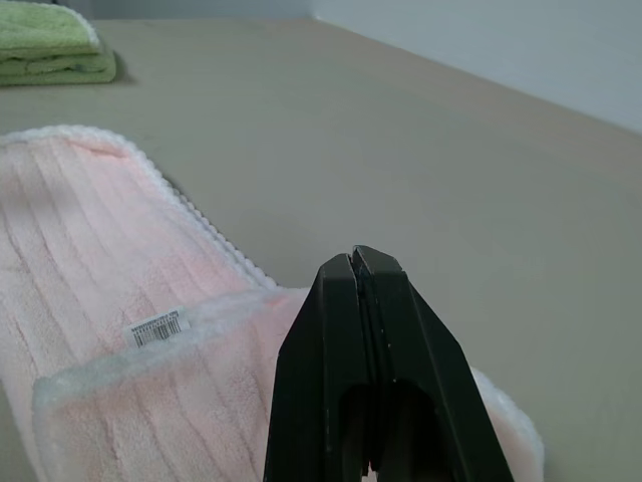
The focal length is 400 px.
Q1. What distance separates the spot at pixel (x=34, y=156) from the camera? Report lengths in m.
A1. 0.274 m

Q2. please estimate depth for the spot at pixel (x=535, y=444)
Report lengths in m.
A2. 0.150 m

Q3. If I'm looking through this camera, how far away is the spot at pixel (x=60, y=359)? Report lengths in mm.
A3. 159 mm

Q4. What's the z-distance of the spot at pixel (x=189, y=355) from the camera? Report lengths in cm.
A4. 14.9 cm

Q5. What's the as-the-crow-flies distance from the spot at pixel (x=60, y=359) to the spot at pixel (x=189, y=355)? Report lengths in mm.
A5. 57 mm

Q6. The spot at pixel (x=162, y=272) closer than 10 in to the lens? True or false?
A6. true

